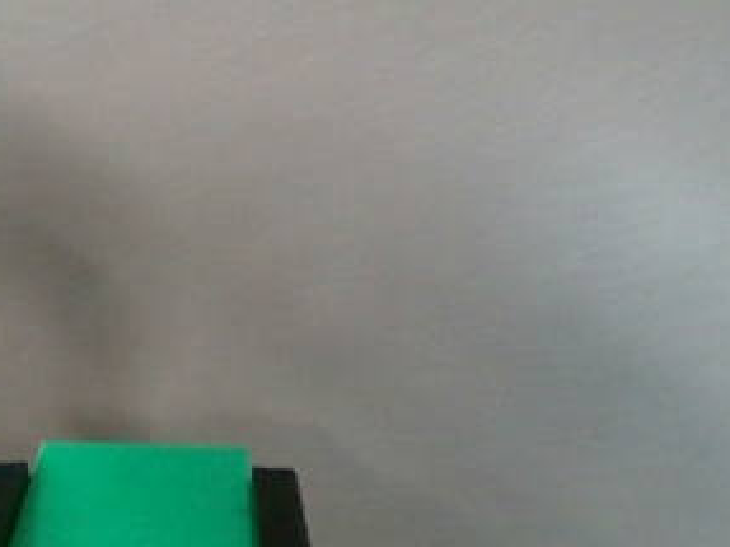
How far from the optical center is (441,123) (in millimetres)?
172

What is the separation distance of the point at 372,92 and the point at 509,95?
2.4 cm

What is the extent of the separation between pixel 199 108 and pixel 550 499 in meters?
0.098

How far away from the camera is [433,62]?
16.9 cm

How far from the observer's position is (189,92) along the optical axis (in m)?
0.163

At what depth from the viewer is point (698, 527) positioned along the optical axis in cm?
20.2

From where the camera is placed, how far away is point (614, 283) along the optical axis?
0.609 feet

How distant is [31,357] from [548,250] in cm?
9.4

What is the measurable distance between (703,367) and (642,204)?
34 millimetres

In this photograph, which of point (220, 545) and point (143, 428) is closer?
point (220, 545)

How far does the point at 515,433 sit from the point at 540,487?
0.012 metres

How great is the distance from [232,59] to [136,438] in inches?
2.79

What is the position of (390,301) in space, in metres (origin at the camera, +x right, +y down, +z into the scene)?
(0.004, 0.005, 0.179)

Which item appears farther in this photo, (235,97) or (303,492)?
(303,492)

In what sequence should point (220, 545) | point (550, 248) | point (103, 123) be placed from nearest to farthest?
point (220, 545) < point (103, 123) < point (550, 248)

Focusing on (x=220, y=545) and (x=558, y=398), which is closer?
(x=220, y=545)

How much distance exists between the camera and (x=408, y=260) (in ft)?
0.583

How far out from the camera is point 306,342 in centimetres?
17.9

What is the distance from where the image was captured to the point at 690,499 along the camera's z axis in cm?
20.1

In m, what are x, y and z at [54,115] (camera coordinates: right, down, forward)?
(-0.052, -0.027, 0.160)

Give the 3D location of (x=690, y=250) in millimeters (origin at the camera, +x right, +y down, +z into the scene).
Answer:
(57, -5, 186)

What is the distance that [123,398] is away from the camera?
0.578 feet

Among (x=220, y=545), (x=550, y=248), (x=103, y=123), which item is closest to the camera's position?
(x=220, y=545)
